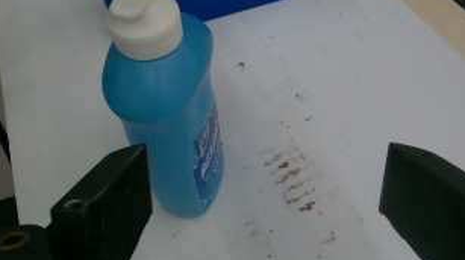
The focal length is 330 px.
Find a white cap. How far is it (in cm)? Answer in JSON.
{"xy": [143, 17], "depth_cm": 13.5}
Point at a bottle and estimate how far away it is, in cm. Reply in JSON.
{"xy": [156, 85], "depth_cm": 15.4}
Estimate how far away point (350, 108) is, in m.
0.351
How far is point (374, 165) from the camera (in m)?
0.316
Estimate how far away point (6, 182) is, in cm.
99.5
